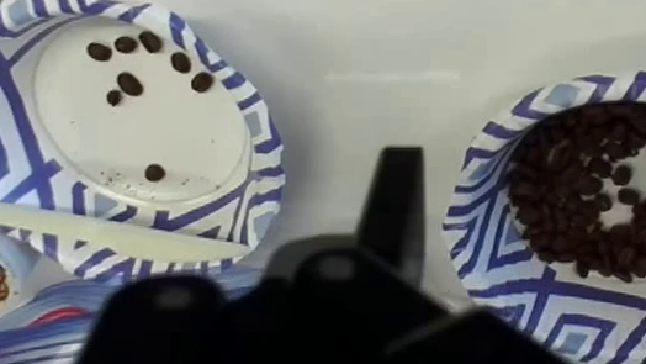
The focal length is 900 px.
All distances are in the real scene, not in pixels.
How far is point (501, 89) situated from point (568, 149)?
40 mm

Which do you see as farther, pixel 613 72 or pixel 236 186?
pixel 236 186

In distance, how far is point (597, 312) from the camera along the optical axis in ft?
1.360

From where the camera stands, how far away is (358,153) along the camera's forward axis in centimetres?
42.4

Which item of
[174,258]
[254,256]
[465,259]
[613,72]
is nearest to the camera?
[613,72]

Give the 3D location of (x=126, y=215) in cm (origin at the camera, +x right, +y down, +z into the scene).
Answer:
(-9.2, 1.5, 46.7)

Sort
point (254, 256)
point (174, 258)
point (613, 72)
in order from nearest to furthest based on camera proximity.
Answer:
point (613, 72) → point (174, 258) → point (254, 256)

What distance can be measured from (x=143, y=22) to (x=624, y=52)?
195 millimetres

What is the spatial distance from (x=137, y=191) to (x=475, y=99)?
175mm

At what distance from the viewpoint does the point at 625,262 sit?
0.409 m

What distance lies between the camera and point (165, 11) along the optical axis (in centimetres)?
36.9

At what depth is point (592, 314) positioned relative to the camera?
0.415m

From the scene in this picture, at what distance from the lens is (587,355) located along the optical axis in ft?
1.337

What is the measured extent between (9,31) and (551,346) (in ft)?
0.878

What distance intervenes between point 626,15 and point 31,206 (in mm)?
283

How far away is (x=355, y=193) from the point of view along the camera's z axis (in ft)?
1.433

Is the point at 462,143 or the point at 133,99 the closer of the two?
the point at 462,143

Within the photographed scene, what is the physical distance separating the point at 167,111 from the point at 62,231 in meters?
0.069

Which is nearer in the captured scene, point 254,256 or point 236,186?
point 236,186

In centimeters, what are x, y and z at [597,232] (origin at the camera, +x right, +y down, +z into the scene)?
(12.7, 2.4, 41.0)

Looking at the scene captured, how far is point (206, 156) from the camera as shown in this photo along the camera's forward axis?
0.445 metres

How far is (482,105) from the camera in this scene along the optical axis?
0.394 meters

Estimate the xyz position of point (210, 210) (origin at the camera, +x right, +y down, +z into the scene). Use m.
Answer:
(-0.051, 0.013, 0.450)
